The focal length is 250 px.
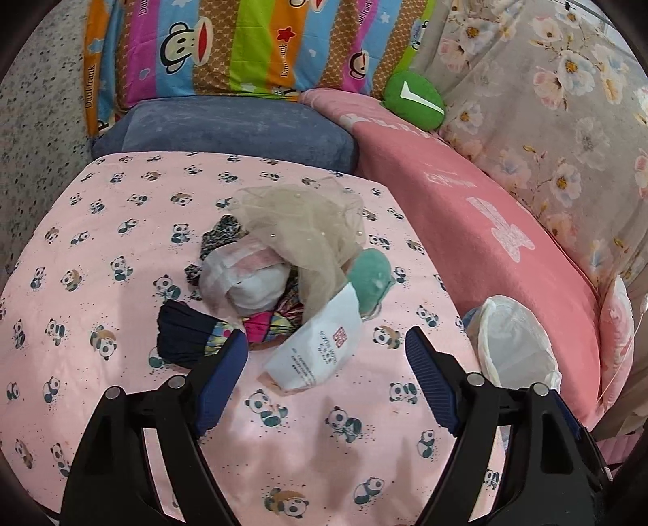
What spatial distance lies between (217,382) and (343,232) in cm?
19.5

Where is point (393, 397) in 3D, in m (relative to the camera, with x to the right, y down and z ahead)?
(0.070, 0.137, 0.220)

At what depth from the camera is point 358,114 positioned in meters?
0.79

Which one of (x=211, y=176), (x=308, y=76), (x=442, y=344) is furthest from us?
(x=308, y=76)

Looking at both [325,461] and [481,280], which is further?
[481,280]

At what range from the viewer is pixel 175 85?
581mm

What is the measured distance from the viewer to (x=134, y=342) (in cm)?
17.5

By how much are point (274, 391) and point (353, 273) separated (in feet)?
0.45

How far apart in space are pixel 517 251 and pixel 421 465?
54.6 cm

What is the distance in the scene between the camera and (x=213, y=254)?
20.4 cm

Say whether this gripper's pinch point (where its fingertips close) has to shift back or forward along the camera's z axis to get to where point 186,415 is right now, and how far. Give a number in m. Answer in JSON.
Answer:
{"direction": "back", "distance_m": 0.072}

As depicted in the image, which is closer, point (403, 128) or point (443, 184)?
point (443, 184)

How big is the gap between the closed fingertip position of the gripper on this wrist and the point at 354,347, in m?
0.12

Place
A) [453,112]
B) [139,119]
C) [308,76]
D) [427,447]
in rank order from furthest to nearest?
[453,112] > [308,76] > [139,119] > [427,447]

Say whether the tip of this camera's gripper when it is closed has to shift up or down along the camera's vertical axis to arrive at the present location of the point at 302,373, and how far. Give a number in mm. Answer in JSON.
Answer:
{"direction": "down", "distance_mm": 53}

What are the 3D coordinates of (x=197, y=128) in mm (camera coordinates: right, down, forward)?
(-313, -330, 491)

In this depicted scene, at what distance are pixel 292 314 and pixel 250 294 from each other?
0.142 ft

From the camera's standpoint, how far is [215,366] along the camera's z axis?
0.08 m

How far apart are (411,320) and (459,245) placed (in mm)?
317

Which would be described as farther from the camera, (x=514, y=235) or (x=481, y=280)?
(x=514, y=235)

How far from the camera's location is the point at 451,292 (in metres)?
0.54

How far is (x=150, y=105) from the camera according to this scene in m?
0.53

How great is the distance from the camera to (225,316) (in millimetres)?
227

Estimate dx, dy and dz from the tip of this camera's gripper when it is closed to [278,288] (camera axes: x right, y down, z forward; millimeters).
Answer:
(-41, -12, 90)

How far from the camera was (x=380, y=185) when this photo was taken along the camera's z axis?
54.1 centimetres

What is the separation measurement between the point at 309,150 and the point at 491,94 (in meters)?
0.94

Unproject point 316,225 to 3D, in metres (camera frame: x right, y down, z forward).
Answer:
(-0.007, -0.033, 0.215)
